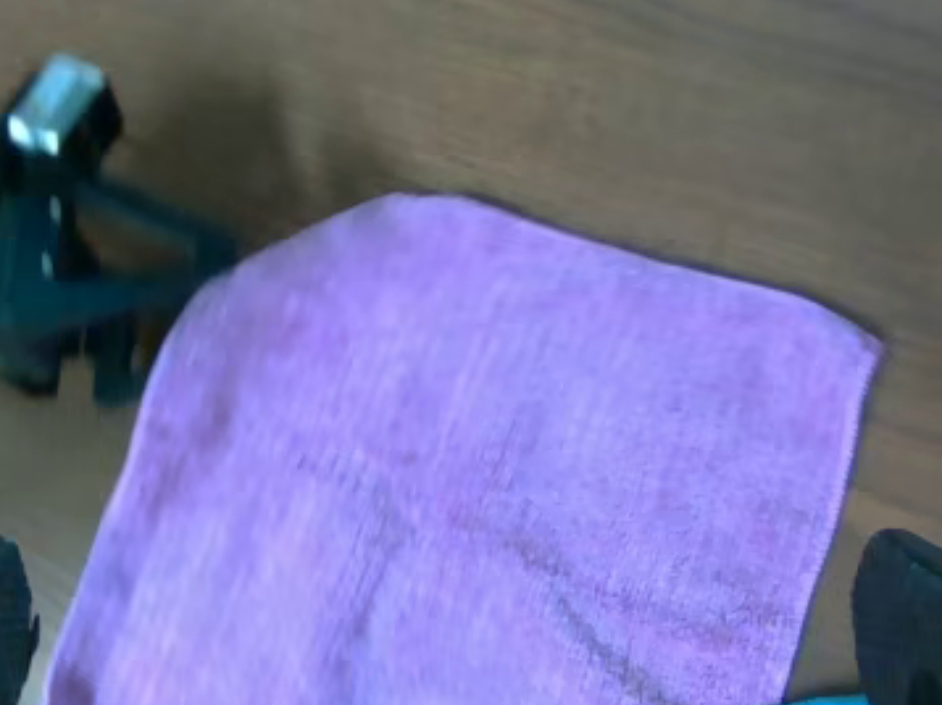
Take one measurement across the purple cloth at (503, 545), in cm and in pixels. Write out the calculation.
Physical size ≈ 30.3 cm
Opposite edges: (134, 438), (799, 632)
Size in pixels = √((799 − 134)² + (632 − 438)²) = 693 px
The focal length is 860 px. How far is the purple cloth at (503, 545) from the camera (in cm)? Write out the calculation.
Distance from the camera = focal length × physical size / size in pixels = 860 × 30.3 / 693 = 37.6 cm
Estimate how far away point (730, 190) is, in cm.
38.7
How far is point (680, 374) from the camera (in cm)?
36.5
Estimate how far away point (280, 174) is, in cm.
44.0
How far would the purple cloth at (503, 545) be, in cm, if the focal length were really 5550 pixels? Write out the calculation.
Distance from the camera = focal length × physical size / size in pixels = 5550 × 30.3 / 693 = 242.7 cm
